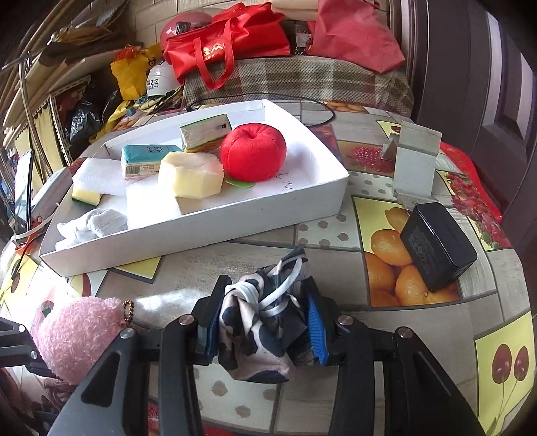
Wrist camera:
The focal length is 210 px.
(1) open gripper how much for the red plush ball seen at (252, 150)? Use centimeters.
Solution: My estimate is 6.2 centimeters.
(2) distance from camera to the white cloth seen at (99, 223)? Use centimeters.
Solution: Somewhere near 13.1 centimeters.
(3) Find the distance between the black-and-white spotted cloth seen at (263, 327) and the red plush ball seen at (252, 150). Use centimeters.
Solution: It's about 14.9 centimeters.
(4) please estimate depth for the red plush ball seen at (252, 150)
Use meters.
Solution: It's 0.178 meters away.
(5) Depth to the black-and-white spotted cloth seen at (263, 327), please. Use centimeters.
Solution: About 7.8 centimeters.
